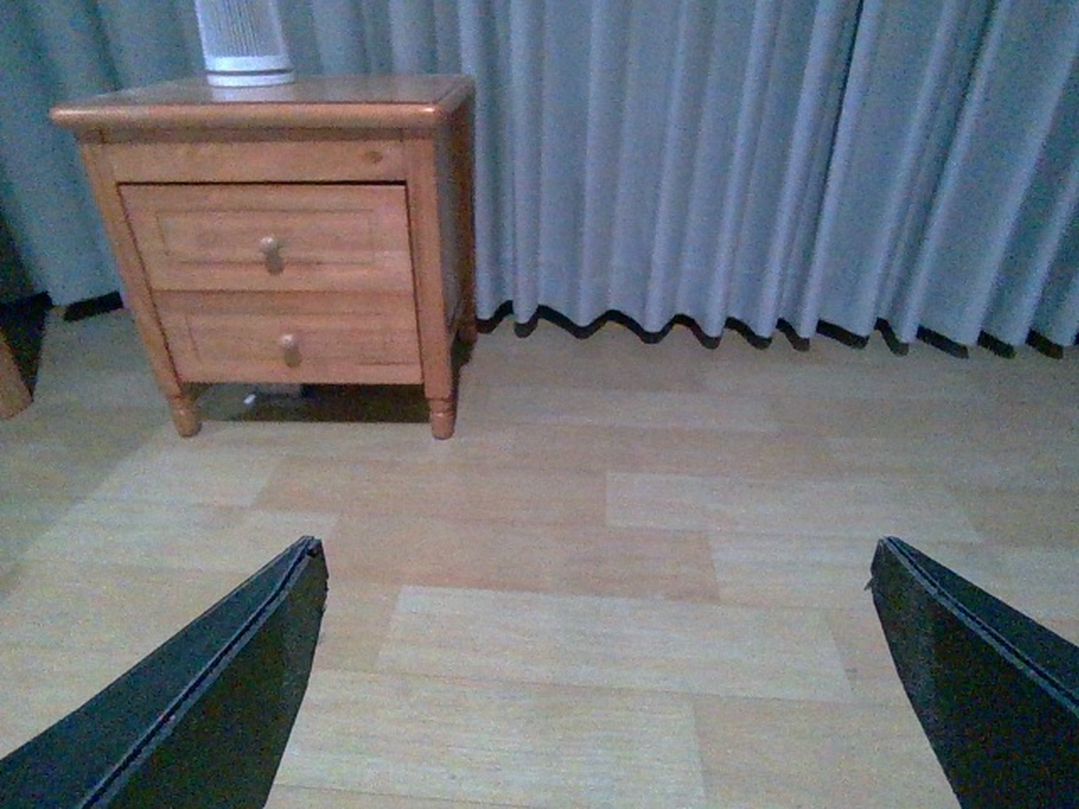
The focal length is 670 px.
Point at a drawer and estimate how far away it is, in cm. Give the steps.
Pixel: (204, 236)
Edge pixels: (133, 235), (408, 239)
Span in the image = sqrt((408 - 133)^2 + (239 - 235)^2) = 275 px
True span: about 36.8 cm
Depth = focal length * true span / span in the image = 670 * 36.8 / 275 = 89.7 cm
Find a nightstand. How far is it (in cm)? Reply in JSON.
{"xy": [290, 219], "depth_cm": 87.1}
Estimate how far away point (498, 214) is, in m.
1.22
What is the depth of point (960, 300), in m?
1.20
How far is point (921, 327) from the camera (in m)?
1.34
